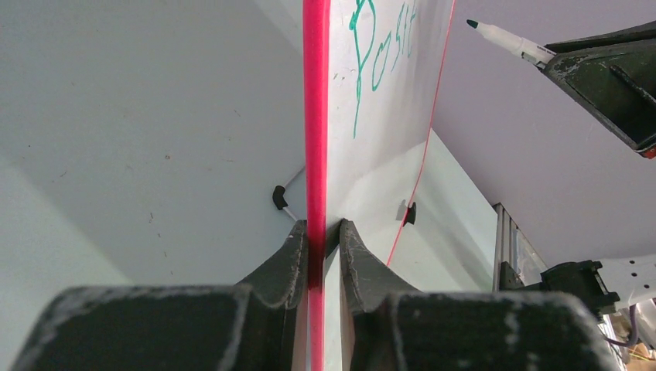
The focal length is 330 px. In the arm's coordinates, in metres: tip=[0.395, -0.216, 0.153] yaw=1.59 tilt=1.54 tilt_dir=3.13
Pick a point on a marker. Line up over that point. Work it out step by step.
Marker: at (531, 52)
Going straight down, the gripper lands at: (326, 228)
Gap right in the image ≈ 0.083 m
Gap up in the image ≈ 0.108 m
Image right, in the arm's axes = (cos(yaw), sin(yaw)) = (cos(1.59), sin(1.59)) = (-0.019, 1.000)
Image up, in the arm's axes = (-sin(yaw), cos(yaw)) = (-1.000, -0.019)
Move = gap right × image right + gap up × image up = 0.083 × (-0.019, 1.000) + 0.108 × (-1.000, -0.019) = (-0.110, 0.081) m
New position = tip + move = (0.395, -0.216) + (-0.110, 0.081) = (0.285, -0.135) m
Distance to move = √((-0.110)² + 0.081²) = 0.137 m
Lined up before the move (within 0.02 m)? 0.137 ≥ 0.02, so no
